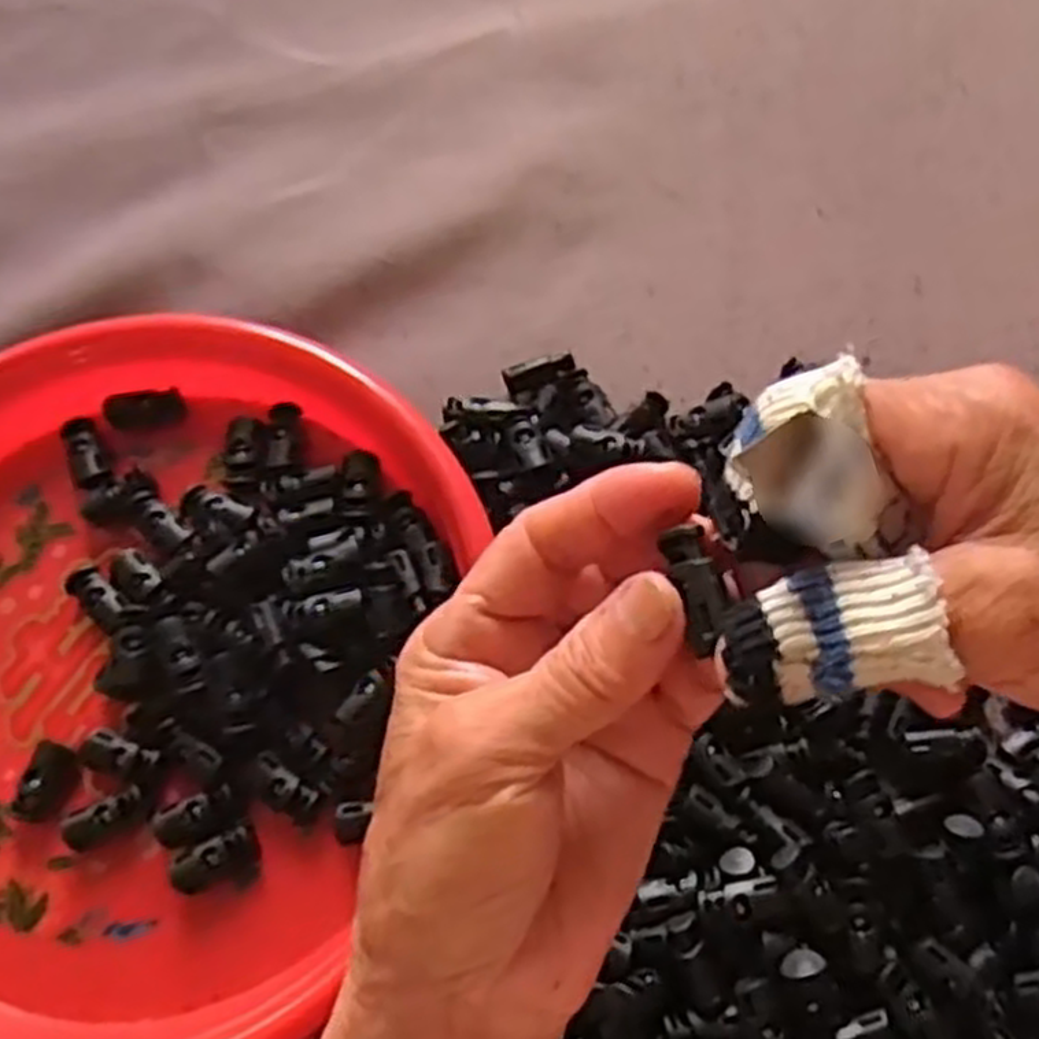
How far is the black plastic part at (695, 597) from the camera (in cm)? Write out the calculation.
Edges: (675, 526), (714, 654)
Real span ≈ 2.7 cm
Span in the image = √((714 - 675)² + (654 - 526)²) = 134 px
Focal length ≈ 1030 px
Depth = focal length × real span / span in the image = 1030 × 2.7 / 134 = 20.8 cm
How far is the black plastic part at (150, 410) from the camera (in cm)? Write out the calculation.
Edges: (103, 416), (186, 405)
Real span ≈ 3.2 cm
Span in the image = √((186 - 103)² + (416 - 405)²) = 84 px
Depth = focal length × real span / span in the image = 1030 × 3.2 / 84 = 39.2 cm
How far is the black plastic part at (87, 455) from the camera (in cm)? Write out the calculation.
Edges: (78, 418), (96, 490)
Real span ≈ 2.8 cm
Span in the image = √((96 - 78)² + (490 - 418)²) = 74 px
Depth = focal length × real span / span in the image = 1030 × 2.8 / 74 = 39.0 cm
